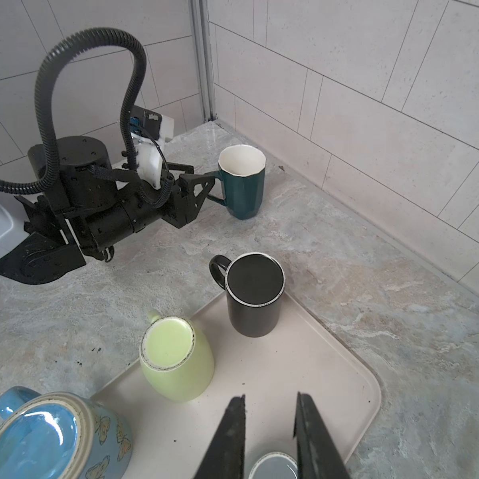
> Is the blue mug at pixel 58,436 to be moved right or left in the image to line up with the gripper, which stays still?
right
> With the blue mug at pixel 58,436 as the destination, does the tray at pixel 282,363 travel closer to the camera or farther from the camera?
closer
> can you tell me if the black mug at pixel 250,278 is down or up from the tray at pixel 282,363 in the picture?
up
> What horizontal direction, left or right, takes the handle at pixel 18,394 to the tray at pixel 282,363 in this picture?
right
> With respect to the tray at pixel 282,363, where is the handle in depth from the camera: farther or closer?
closer
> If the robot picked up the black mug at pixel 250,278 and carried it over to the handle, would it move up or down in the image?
down
